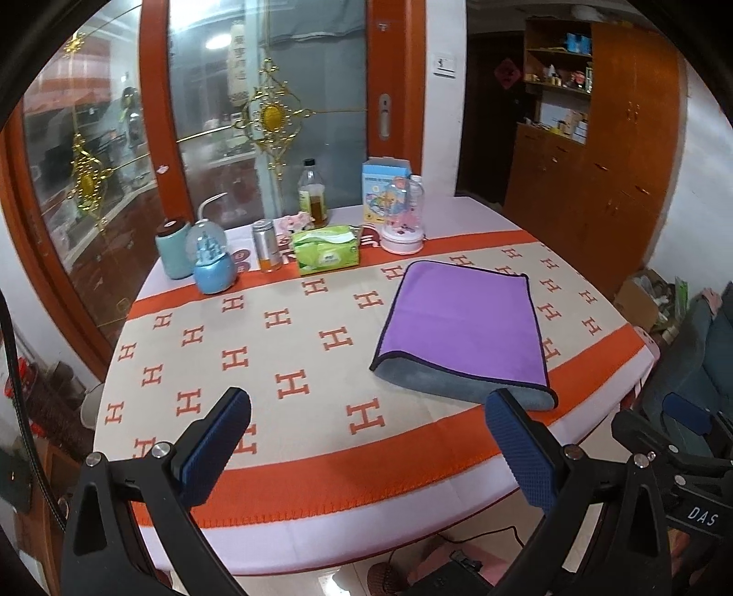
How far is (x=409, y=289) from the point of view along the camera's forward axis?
55.7 cm

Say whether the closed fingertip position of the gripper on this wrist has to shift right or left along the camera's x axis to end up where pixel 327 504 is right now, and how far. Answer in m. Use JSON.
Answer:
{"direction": "left", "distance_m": 0.043}

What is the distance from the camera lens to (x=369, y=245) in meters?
0.70

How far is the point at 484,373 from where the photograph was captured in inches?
16.00

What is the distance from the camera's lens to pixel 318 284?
0.58 m

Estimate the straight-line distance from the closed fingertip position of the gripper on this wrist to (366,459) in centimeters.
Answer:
24.2

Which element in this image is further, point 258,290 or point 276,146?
point 276,146

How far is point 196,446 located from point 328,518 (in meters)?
0.28

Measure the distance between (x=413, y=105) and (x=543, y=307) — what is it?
734 mm

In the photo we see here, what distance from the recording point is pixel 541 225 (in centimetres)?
194.0

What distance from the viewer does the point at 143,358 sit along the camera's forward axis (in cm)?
42.4

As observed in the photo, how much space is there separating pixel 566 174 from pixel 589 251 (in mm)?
602

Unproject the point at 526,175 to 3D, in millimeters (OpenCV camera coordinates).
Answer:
(1380, -1147, 1913)

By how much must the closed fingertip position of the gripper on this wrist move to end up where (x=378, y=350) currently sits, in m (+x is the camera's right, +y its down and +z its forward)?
(0.022, 0.028, 0.316)

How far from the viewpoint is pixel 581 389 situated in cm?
36.9

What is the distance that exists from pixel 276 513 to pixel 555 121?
2954 millimetres

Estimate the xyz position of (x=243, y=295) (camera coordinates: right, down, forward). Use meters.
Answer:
(-0.255, -0.031, 0.559)

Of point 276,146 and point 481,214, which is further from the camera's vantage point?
point 481,214

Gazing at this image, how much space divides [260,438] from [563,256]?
7.688 ft

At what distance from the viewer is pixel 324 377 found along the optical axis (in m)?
0.41

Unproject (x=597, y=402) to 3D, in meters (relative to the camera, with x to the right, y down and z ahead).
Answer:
(0.402, 0.159, 0.344)

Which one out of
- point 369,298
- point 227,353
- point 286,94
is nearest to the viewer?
point 227,353

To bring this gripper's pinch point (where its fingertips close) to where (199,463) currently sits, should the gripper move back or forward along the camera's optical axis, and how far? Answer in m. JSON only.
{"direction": "back", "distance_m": 0.062}

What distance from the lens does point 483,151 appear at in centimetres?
274.7

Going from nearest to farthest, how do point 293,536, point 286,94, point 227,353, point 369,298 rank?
point 293,536
point 227,353
point 369,298
point 286,94

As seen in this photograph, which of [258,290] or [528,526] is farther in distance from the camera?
[528,526]

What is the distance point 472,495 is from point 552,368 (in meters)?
0.27
